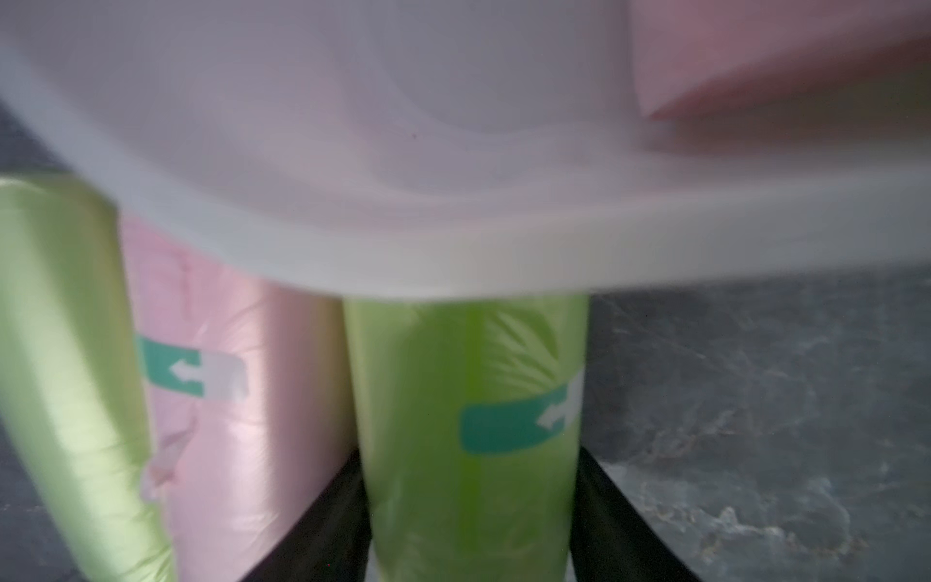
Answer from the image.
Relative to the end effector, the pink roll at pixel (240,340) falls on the left.
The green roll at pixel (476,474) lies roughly 4 cm from the fingertips.
